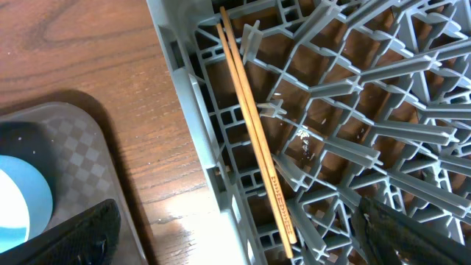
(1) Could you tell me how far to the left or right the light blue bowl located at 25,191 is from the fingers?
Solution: 19.4 cm to the left
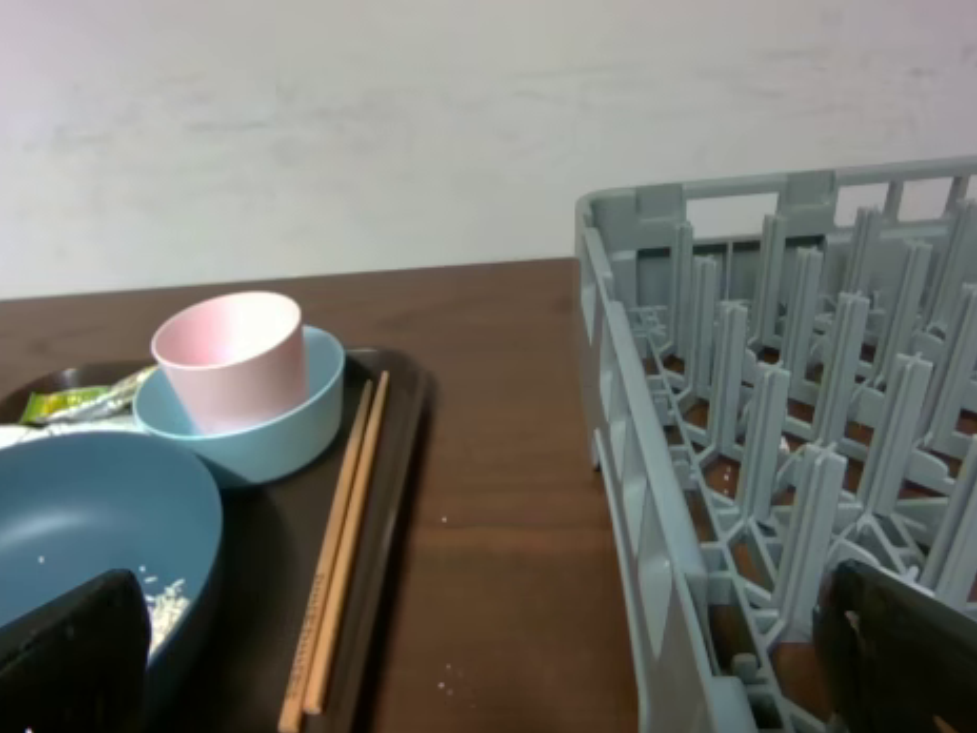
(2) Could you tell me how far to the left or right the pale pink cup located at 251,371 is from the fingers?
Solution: 11.0 cm to the left
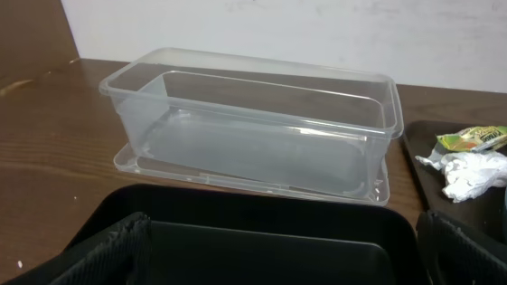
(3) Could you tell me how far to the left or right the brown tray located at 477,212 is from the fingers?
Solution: 20.8 cm to the right
